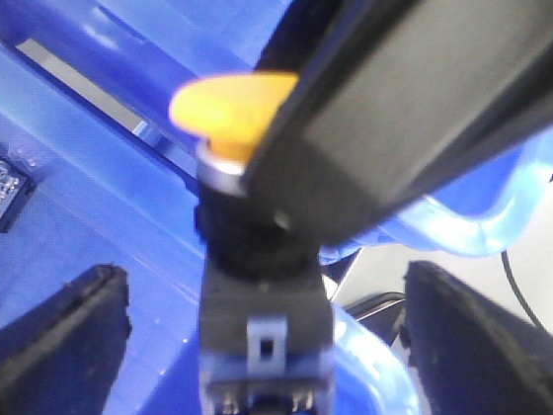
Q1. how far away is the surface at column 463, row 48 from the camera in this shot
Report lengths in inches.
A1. 3.2in.

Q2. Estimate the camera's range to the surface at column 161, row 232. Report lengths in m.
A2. 0.151m.

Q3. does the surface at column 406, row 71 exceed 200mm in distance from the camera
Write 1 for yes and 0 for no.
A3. 0

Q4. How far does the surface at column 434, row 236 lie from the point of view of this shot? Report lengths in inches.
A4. 6.8in.

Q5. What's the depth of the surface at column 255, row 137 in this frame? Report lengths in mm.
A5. 102mm.

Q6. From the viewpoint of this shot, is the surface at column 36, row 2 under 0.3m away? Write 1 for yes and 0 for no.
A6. 1

